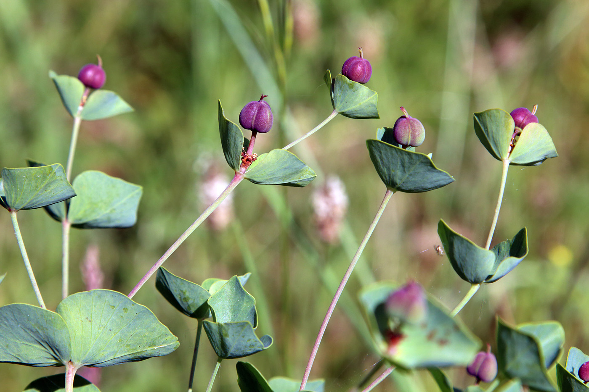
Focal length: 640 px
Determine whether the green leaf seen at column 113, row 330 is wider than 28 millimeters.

No

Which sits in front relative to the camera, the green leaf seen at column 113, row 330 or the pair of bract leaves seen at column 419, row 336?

The pair of bract leaves

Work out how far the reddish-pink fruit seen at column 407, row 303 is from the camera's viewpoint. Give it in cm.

9 centimeters

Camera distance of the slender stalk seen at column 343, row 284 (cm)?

11 centimeters

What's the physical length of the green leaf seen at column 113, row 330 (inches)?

1 inch

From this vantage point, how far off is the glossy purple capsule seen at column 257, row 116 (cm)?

12 centimeters

